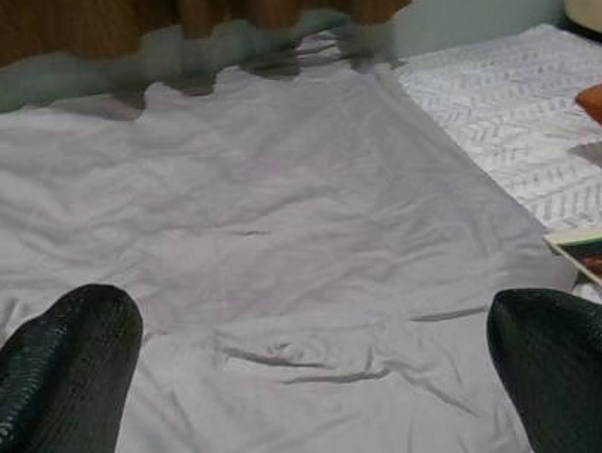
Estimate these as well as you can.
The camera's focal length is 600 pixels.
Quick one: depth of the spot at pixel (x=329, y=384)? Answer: Depth: 41.4cm.
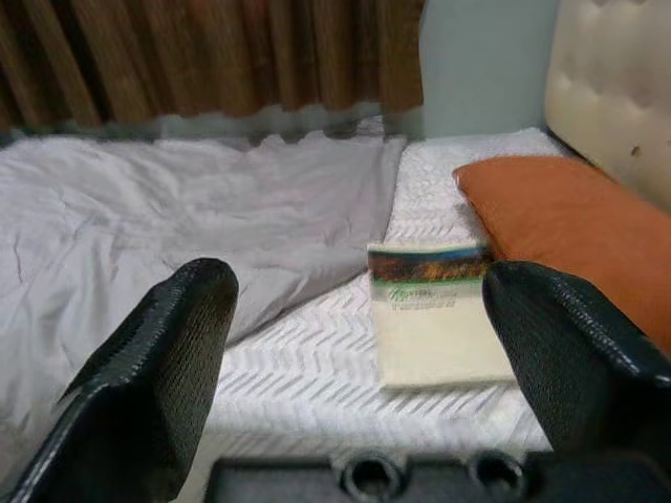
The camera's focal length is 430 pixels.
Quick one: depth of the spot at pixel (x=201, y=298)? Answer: Depth: 7.9cm.
